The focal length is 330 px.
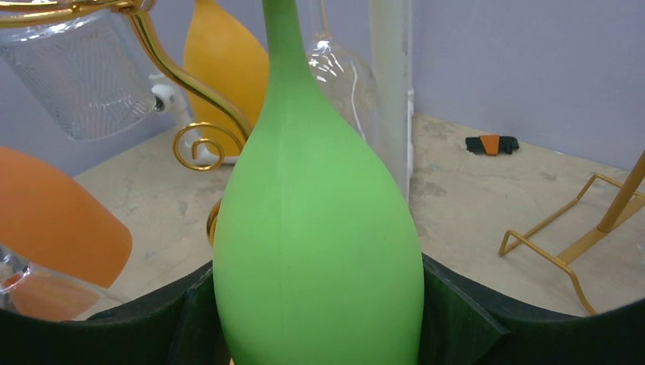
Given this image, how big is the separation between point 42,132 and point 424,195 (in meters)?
0.689

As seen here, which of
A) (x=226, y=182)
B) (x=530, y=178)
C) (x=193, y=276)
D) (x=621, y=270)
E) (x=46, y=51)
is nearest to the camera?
(x=193, y=276)

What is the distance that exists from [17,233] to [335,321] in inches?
6.80

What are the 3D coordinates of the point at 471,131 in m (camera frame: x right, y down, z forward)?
(0.250, -0.098, 0.578)

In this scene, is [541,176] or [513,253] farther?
[541,176]

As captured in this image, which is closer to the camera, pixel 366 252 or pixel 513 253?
pixel 366 252

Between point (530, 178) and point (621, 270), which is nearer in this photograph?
point (621, 270)

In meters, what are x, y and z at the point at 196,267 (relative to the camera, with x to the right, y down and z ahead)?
(-0.173, 0.105, 0.430)

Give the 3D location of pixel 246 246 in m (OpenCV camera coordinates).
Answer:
(-0.020, 0.015, 0.081)

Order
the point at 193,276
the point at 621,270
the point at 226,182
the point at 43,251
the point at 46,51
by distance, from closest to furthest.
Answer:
1. the point at 193,276
2. the point at 43,251
3. the point at 46,51
4. the point at 621,270
5. the point at 226,182

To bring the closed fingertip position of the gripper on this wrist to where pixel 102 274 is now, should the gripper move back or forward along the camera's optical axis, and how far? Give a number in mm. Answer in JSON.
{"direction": "forward", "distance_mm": 45}

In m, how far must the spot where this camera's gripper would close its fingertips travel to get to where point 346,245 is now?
0.070

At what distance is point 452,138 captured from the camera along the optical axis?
56.7 centimetres

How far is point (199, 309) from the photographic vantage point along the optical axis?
0.279 ft

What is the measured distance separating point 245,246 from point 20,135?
74.0cm

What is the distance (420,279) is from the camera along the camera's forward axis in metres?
0.096

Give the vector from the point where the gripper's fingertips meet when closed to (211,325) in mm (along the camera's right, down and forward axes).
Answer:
(-31, 13, -55)

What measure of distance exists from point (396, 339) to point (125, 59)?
251 mm

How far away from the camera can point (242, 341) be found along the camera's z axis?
0.085 meters

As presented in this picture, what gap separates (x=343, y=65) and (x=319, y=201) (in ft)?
0.524

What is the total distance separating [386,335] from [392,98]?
7.17 inches

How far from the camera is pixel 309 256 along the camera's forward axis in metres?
0.077

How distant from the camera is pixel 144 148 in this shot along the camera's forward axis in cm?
69.1

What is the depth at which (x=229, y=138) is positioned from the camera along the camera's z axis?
0.212 metres

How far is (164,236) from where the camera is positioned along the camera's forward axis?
0.482m

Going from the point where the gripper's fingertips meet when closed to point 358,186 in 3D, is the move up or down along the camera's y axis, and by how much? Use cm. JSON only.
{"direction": "up", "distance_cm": 2.6}

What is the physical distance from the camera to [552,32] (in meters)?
0.432
